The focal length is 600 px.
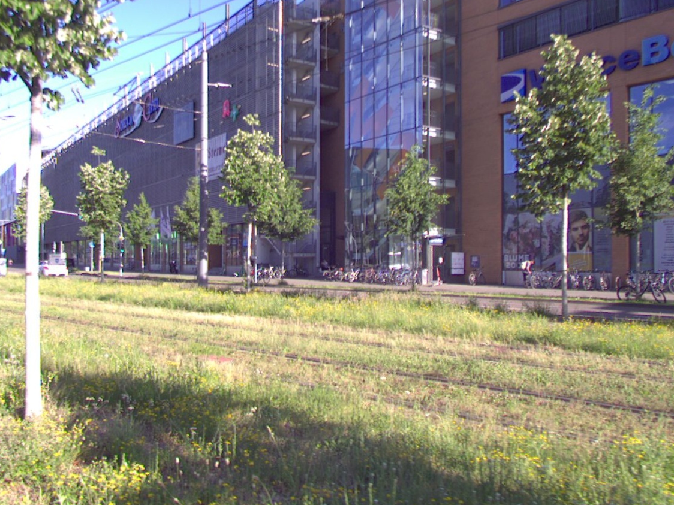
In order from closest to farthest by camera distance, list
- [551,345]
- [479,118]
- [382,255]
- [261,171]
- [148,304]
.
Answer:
[551,345] < [148,304] < [261,171] < [479,118] < [382,255]

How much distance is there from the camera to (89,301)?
2224 centimetres

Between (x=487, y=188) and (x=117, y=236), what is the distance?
39.9 m

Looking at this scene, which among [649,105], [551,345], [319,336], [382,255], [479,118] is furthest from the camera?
[382,255]

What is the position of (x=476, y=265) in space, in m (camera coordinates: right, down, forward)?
(8.87, 0.76, 39.33)

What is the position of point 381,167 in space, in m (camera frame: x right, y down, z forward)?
(3.11, -5.96, 43.35)

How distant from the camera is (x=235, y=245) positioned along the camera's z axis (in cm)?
5456

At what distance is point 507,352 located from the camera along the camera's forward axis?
34.4 feet

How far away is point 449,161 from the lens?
1609 inches

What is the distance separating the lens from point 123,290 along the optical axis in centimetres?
2477

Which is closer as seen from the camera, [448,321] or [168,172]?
[448,321]

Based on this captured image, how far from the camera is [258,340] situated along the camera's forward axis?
11762mm

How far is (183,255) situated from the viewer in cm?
6475

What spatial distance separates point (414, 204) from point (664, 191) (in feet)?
34.4

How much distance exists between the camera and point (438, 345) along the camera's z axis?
439 inches

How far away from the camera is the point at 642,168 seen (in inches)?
907

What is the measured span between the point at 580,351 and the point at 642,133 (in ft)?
50.5

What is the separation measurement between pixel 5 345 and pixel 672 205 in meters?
24.4

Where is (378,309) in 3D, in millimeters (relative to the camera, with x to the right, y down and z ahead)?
(998, 1367, 14897)

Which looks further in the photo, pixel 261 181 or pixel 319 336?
pixel 261 181

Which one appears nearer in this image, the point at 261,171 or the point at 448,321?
the point at 448,321

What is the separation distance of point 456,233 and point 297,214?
11.2 metres

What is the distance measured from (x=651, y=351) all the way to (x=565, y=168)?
5.00 m
